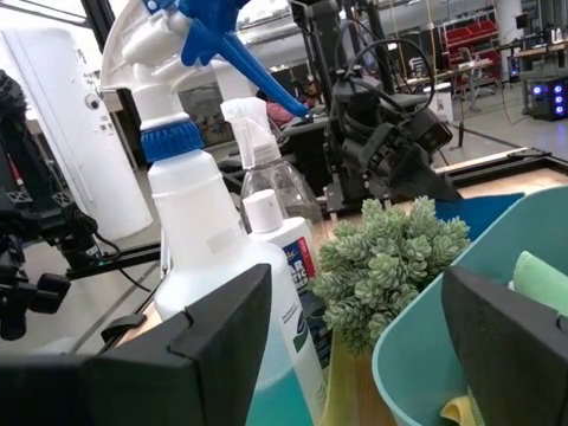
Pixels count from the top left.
Prompt: Right or left: which way to slide the gripper toward the green cloth at [543, 284]?
Response: That's right.

Prompt: Could you work out how far sideways the hand has to go to line up with the teal basket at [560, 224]? Answer in meters. Round it.
Response: Approximately 0.19 metres to the right.

Prompt: Ignoring left-right and up-down, how far ahead of the fingers along the approach axis is the green cloth at [543, 284]? Answer in meters. Round it.
Response: 0.11 metres.

Prompt: How much up or down, in gripper terms, separates the jaws' aim from the green cloth at [543, 284]? Answer in meters. Round it.
Response: 0.07 metres down in the wrist view.

Prompt: Along the line the hand is pointing, how far ahead of the fingertips does the teal basket lie? Answer in meters. Round it.
Response: 0.21 metres along the approach axis.

